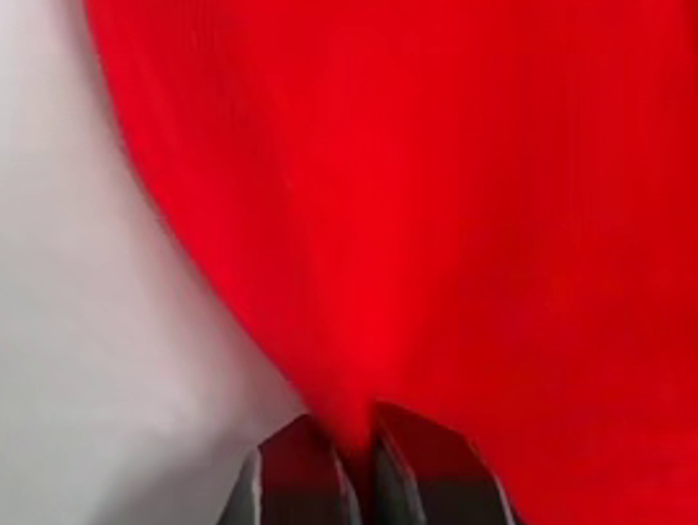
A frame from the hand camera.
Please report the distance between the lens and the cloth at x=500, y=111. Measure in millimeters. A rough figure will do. Around 116 millimeters
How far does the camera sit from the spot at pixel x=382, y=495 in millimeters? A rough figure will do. Around 78 millimeters
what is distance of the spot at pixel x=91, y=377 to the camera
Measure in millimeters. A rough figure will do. Around 94 millimeters
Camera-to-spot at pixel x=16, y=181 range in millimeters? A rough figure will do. Around 99 millimeters
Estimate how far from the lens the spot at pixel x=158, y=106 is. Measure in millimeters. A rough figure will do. Around 101 millimeters
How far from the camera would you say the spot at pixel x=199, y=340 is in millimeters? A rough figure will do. Around 99 millimeters
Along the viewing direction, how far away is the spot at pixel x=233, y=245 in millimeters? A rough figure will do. Around 96 millimeters
